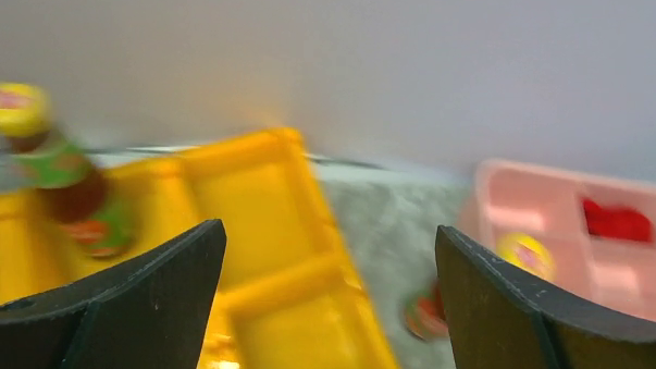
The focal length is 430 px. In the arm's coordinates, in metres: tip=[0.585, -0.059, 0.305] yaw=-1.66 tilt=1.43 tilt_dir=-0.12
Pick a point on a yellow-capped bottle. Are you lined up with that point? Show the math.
Yellow-capped bottle: pixel (78, 196)
Where the gripper would land if it went straight down: (283, 357)
Offset right in the picture ≈ -0.161 m
Offset up in the picture ≈ 0.084 m
Picture right, in the arm's axes = (cos(yaw), sin(yaw)) = (cos(-1.66), sin(-1.66)) = (-0.089, -0.996)
Picture up, in the arm's axes = (-sin(yaw), cos(yaw)) = (0.996, -0.089)
Move = offset right × picture right + offset up × picture up = -0.161 × (-0.089, -0.996) + 0.084 × (0.996, -0.089) = (0.098, 0.153) m
Target = tip + move = (0.585, -0.059) + (0.098, 0.153) = (0.683, 0.094) m
Distance to move = √(0.098² + 0.153²) = 0.182 m
Lined up (within 0.02 m)? 0.182 ≥ 0.02, so no
